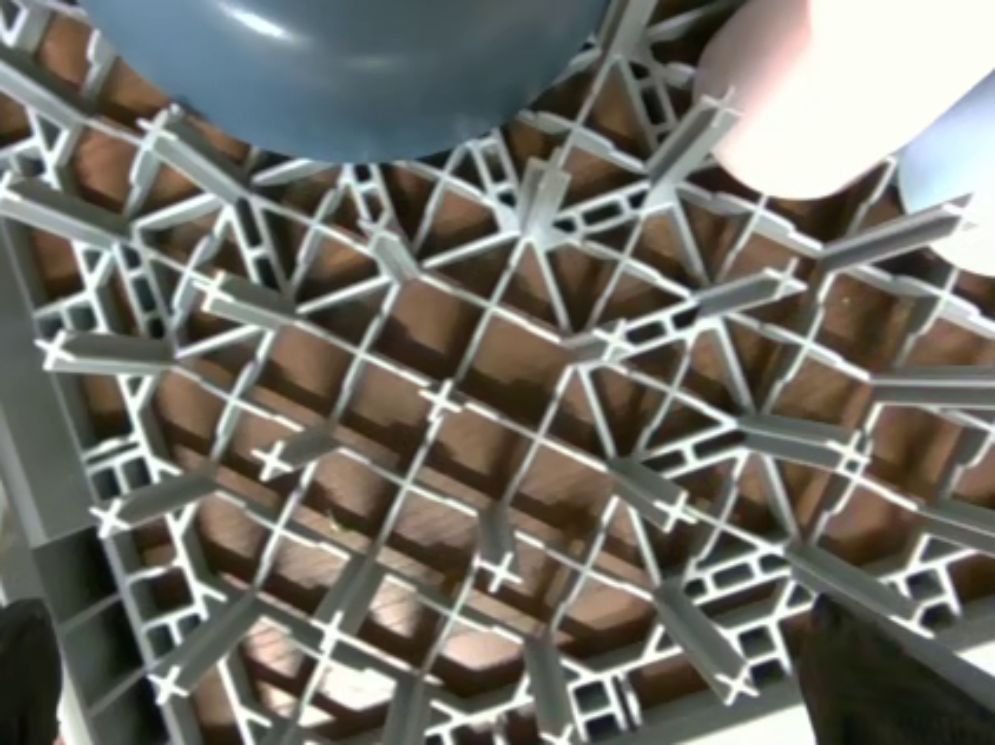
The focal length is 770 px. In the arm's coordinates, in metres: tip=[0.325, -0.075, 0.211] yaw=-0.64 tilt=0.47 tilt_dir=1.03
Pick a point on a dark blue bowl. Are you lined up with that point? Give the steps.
Dark blue bowl: at (345, 60)
Going straight down, the gripper lands at: (467, 485)
Offset right in the image ≈ -0.034 m
Offset up in the image ≈ 0.134 m
Image right, in the arm's axes = (cos(yaw), sin(yaw)) = (cos(-0.64), sin(-0.64)) = (0.802, -0.597)
Image up, in the arm's axes = (-sin(yaw), cos(yaw)) = (0.597, 0.802)
Move = offset right × image right + offset up × image up = -0.034 × (0.802, -0.597) + 0.134 × (0.597, 0.802) = (0.053, 0.128) m
New position = tip + move = (0.325, -0.075) + (0.053, 0.128) = (0.378, 0.053) m
Length of the move = √(0.053² + 0.128²) = 0.139 m
Lined up (within 0.02 m)? 0.139 ≥ 0.02, so no
